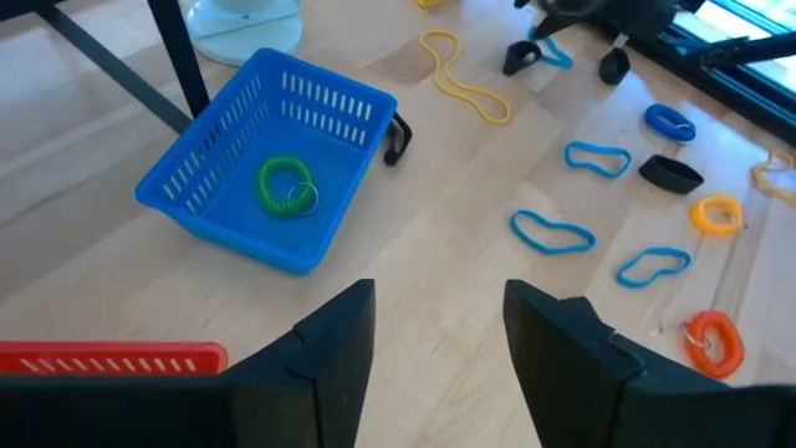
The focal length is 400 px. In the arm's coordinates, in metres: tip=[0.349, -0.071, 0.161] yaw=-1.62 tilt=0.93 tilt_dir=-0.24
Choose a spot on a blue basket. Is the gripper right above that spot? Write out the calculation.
Blue basket: pixel (268, 174)
Going straight down, the gripper lands at: (354, 399)
Offset right in the image ~ -0.077 m
Offset up in the image ~ 0.155 m
Image right, in the arm's axes = (cos(yaw), sin(yaw)) = (cos(-1.62), sin(-1.62)) = (-0.049, -0.999)
Image up, in the arm's axes = (-sin(yaw), cos(yaw)) = (0.999, -0.049)
Move = offset right * image right + offset up * image up = -0.077 * (-0.049, -0.999) + 0.155 * (0.999, -0.049) = (0.159, 0.069) m
New position = tip + move = (0.349, -0.071) + (0.159, 0.069) = (0.508, -0.002) m
Distance to move = sqrt(0.159**2 + 0.069**2) = 0.173 m
Lined up (within 0.02 m)? 0.173 >= 0.02, so no
